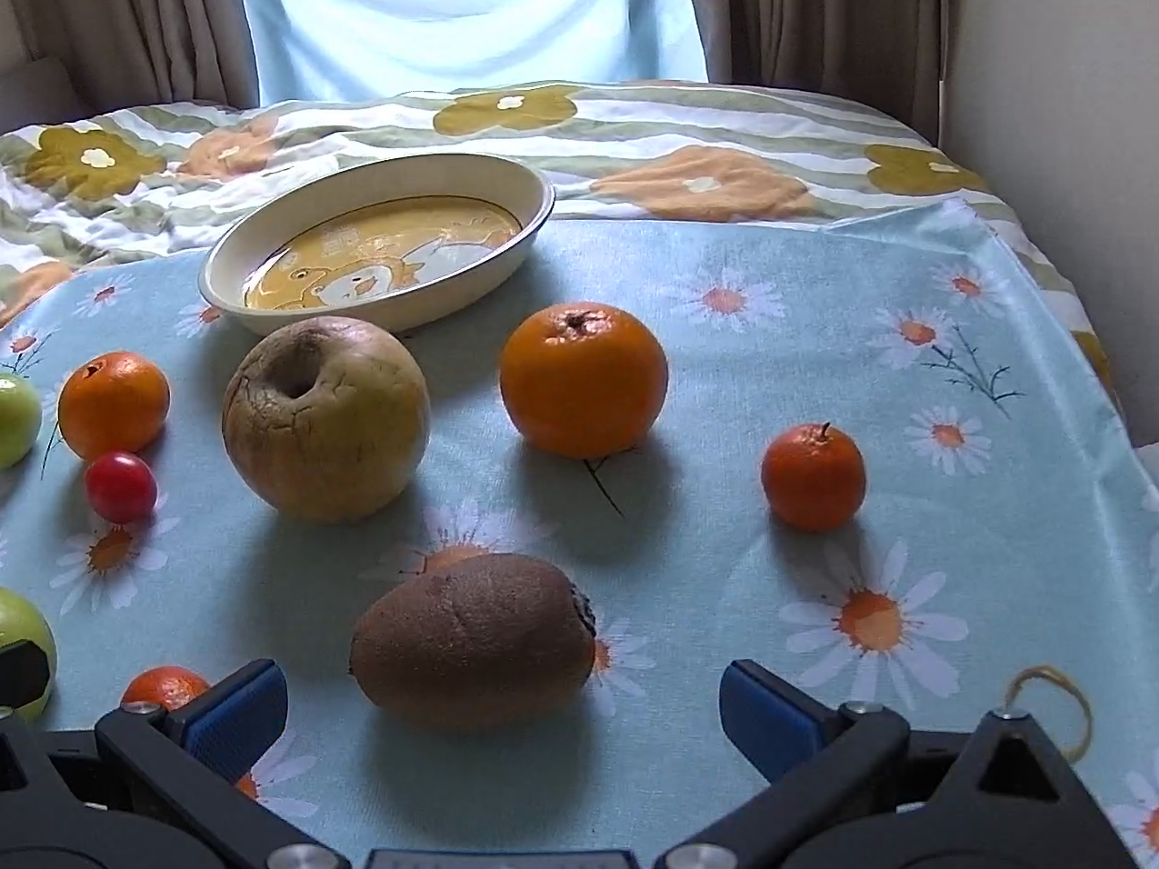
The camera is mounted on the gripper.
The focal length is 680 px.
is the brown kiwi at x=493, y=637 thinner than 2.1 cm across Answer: No.
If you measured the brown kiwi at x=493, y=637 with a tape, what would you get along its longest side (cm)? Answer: Roughly 7 cm.
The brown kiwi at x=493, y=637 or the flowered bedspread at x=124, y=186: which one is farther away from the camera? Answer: The flowered bedspread.
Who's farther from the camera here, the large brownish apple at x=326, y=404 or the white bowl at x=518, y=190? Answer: The white bowl.
